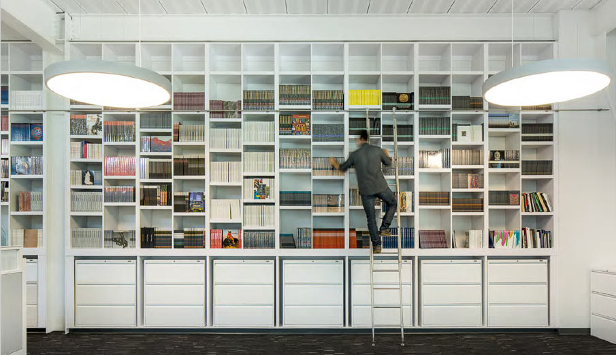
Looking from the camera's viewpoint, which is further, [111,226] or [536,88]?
[111,226]

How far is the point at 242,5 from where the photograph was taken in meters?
4.51

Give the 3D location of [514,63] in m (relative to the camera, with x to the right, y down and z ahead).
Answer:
(2.73, -1.52, 4.93)

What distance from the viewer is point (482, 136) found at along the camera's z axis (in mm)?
4750

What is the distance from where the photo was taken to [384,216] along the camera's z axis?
4.38m

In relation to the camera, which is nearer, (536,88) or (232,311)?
(536,88)

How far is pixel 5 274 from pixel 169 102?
251 cm

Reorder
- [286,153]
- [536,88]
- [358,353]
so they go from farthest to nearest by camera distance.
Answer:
[286,153] > [358,353] > [536,88]

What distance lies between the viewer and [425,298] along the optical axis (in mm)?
4637

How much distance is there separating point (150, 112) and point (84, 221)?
181 cm

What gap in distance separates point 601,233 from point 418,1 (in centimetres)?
366

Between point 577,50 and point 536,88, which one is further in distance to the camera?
point 577,50

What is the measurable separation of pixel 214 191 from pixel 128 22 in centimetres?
243

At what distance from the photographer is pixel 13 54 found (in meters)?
4.87

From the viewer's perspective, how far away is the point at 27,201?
4.71 meters

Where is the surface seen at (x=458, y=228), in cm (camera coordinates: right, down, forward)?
(208, 71, 515)

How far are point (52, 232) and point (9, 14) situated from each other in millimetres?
2550

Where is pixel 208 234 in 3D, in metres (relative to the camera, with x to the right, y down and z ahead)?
(-1.25, 0.72, 4.69)

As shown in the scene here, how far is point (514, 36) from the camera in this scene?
15.6 feet

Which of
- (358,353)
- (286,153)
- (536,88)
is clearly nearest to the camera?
(536,88)

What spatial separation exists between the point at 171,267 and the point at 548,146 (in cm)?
507

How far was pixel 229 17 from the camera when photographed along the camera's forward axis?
475cm

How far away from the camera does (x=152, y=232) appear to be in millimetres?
4719
